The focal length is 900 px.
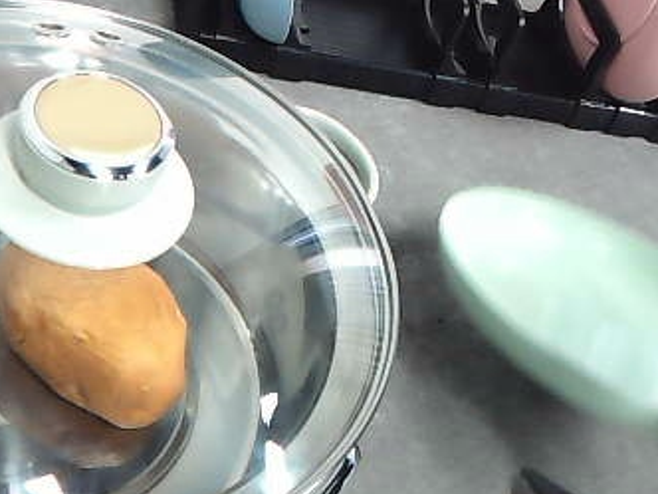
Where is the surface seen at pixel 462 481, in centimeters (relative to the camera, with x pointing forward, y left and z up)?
(47.7, -7.0, -12.4)

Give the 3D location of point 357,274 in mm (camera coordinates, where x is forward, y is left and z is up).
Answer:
(356, -11, -11)

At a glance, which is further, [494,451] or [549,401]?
[549,401]

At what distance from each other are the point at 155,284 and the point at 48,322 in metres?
0.045

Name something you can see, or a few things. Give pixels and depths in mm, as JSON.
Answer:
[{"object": "potato", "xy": [92, 330], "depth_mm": 333}, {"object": "rack", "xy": [446, 32], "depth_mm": 670}]

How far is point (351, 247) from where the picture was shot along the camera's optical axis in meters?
0.364

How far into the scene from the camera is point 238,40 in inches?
24.13

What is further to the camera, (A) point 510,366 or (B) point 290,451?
(A) point 510,366

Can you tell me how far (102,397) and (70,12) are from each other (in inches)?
6.20

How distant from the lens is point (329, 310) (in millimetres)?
356

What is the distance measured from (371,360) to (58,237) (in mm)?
122

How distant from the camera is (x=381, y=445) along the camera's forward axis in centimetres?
47.3

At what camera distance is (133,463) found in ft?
1.229

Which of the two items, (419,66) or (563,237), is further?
(419,66)

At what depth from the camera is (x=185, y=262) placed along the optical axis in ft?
1.429

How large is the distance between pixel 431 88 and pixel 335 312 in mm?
360

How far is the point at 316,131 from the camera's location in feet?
1.278

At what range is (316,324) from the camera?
366 millimetres
